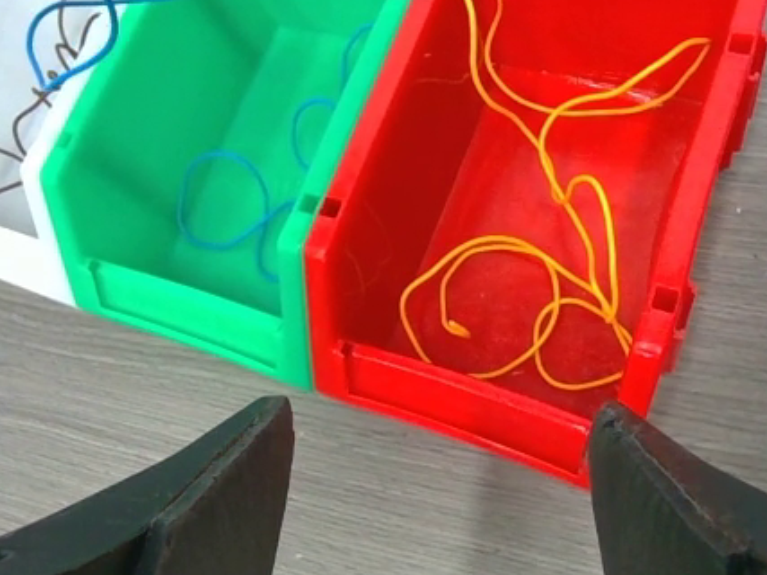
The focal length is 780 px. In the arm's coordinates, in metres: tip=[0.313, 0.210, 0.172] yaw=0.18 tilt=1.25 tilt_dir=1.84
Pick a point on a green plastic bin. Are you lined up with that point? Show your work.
Green plastic bin: at (223, 58)
Spot straight below the gripper: (547, 515)
Error right in the image ≈ -0.136 m
Error up in the image ≈ 0.208 m
Image right, in the arm's axes = (cos(yaw), sin(yaw)) = (cos(0.18), sin(0.18)) = (0.984, 0.179)
Image up, in the arm's axes = (-sin(yaw), cos(yaw)) = (-0.179, 0.984)
Move = error right · image right + error up · image up = -0.136 · (0.984, 0.179) + 0.208 · (-0.179, 0.984) = (-0.171, 0.180) m
Target = tip + move = (0.313, 0.210) + (-0.171, 0.180) = (0.142, 0.390) m
Distance to move = √((-0.171)² + 0.180²) = 0.248 m
Lined up (within 0.02 m)? 0.248 ≥ 0.02, so no
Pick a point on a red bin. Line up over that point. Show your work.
Red bin: at (440, 180)
Spot straight below the gripper: (547, 515)
Error right in the image ≈ -0.035 m
Error up in the image ≈ 0.134 m
Image right, in the arm's axes = (cos(yaw), sin(yaw)) = (cos(0.18), sin(0.18)) = (0.984, 0.179)
Image up, in the arm's axes = (-sin(yaw), cos(yaw)) = (-0.179, 0.984)
Move = error right · image right + error up · image up = -0.035 · (0.984, 0.179) + 0.134 · (-0.179, 0.984) = (-0.058, 0.126) m
Target = tip + move = (0.313, 0.210) + (-0.058, 0.126) = (0.255, 0.336) m
Distance to move = √((-0.058)² + 0.126²) = 0.139 m
Already lined up (within 0.02 m)? 0.139 ≥ 0.02, so no
